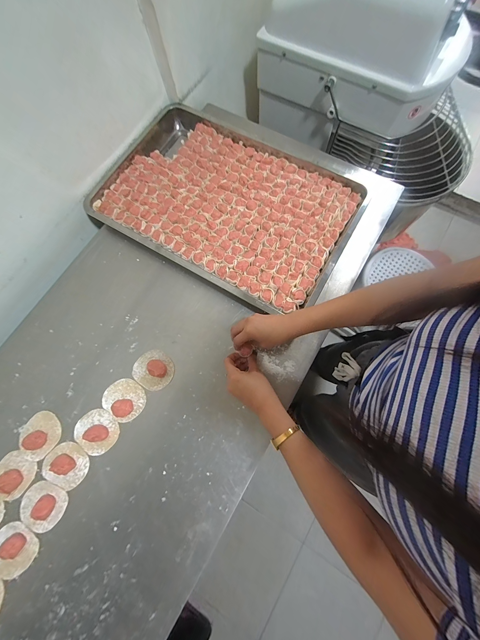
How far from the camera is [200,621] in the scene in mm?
1019

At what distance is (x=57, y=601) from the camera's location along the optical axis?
444 millimetres

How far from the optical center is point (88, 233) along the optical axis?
644 mm

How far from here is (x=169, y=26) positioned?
1.742 feet

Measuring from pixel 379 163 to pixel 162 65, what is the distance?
66.3 cm

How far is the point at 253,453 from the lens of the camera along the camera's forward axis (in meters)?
0.48

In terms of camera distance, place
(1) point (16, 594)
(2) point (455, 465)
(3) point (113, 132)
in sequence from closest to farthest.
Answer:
(2) point (455, 465) → (1) point (16, 594) → (3) point (113, 132)

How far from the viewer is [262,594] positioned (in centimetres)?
108.9

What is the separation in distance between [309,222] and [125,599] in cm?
79.0

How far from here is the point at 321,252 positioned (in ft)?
1.74

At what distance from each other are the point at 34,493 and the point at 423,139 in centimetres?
126.8

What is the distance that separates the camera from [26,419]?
52.1 centimetres

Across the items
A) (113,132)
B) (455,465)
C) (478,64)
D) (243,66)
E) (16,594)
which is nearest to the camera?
(455,465)

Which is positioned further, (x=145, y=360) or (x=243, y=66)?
(x=243, y=66)

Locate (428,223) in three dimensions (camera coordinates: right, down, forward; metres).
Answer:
(1.127, -0.581, 1.398)

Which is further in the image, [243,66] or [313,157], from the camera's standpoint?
[243,66]

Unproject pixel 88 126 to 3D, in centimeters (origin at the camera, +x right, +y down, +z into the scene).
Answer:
(-33.6, -43.4, 53.7)

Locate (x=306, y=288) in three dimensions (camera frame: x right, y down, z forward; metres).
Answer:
(0.143, -0.069, 0.519)

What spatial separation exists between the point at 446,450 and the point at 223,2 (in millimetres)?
1050

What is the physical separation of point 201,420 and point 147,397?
0.12 meters

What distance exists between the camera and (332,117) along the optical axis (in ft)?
2.31

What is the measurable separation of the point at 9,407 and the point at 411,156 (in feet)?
3.96

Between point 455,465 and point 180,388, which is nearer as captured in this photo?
point 455,465
